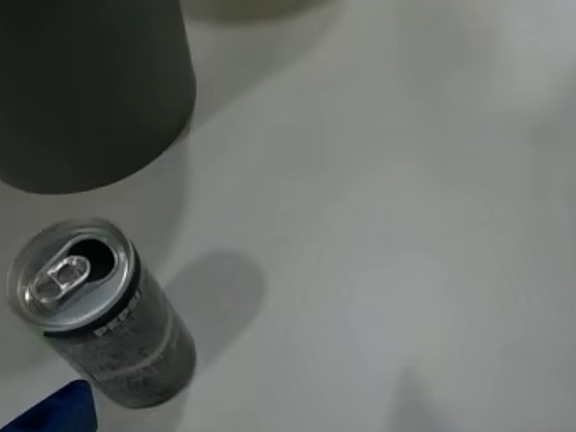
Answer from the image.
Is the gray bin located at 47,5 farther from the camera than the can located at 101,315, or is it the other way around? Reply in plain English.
Out of the gray bin located at 47,5 and the can located at 101,315, the one further from the camera is the gray bin.
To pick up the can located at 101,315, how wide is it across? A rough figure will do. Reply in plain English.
To grasp the can located at 101,315, the gripper must open about 50 mm.
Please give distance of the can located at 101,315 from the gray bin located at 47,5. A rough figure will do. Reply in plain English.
A straight line from the can located at 101,315 to the gray bin located at 47,5 would be 145 mm long.
